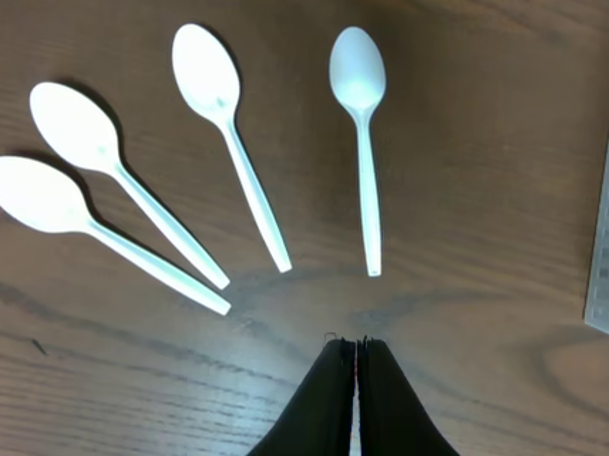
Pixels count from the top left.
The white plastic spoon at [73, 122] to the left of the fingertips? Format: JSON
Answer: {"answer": true}
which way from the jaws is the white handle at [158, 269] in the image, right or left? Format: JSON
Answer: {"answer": "left"}
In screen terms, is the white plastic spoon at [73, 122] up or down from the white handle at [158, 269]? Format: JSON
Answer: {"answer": "up"}
